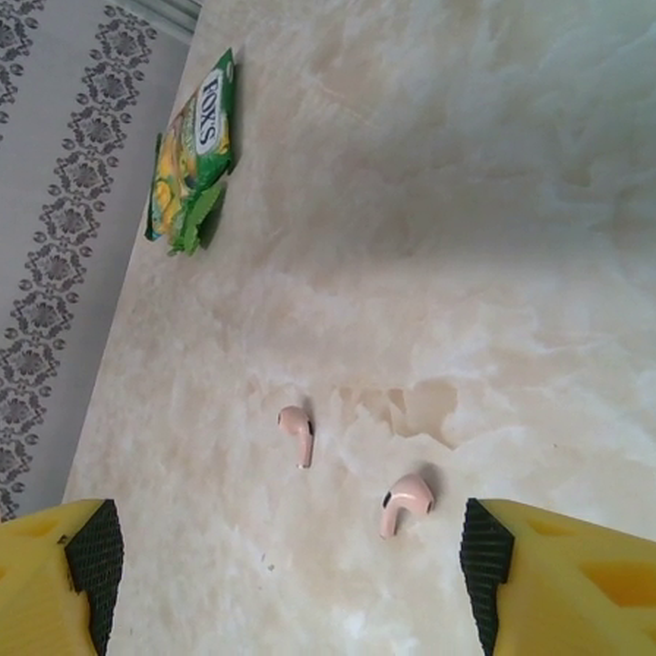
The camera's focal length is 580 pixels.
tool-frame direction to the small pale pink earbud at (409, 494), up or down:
Down.
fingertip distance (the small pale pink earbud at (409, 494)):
14.4 cm.
